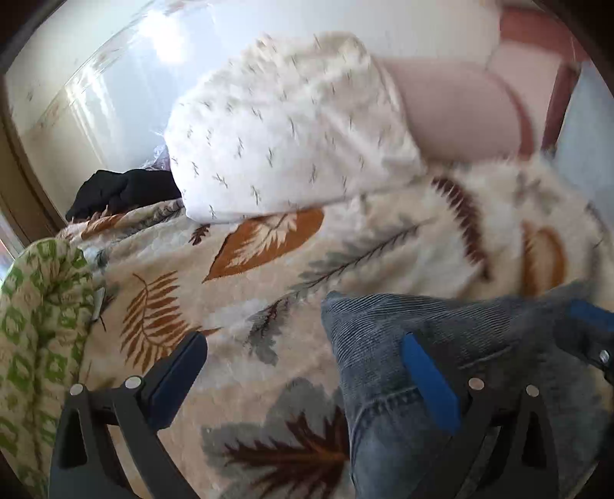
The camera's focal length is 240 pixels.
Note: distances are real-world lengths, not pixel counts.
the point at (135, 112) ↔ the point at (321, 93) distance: 0.614 metres.
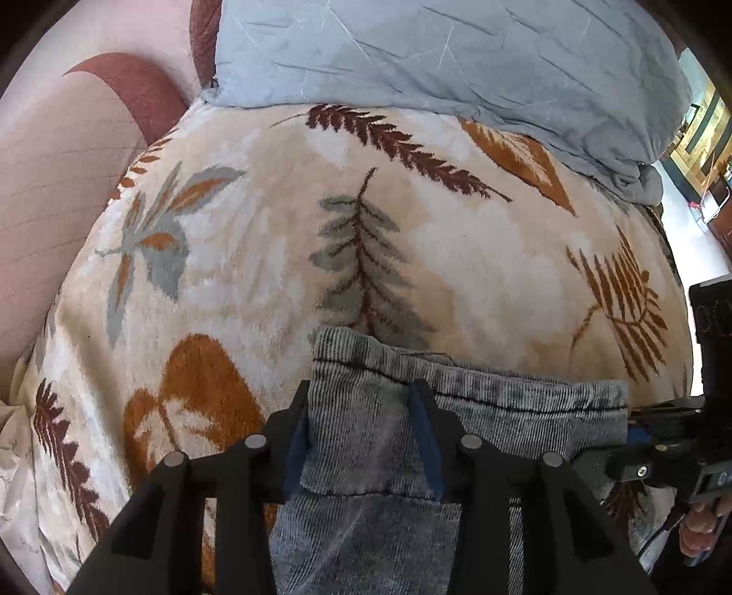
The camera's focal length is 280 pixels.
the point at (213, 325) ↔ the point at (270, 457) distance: 0.092 metres.
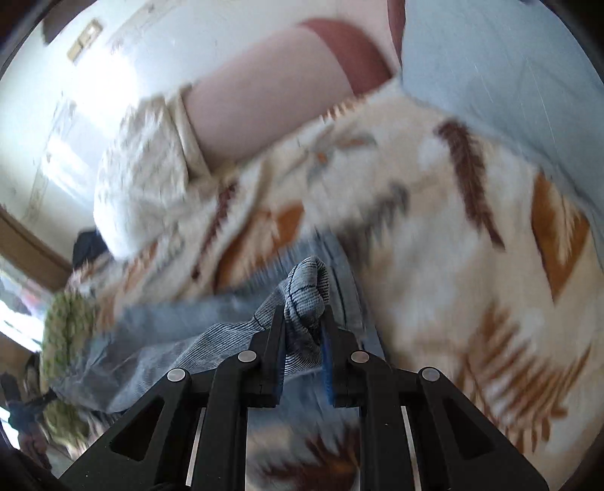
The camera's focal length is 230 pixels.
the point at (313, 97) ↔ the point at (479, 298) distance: 0.438 metres.
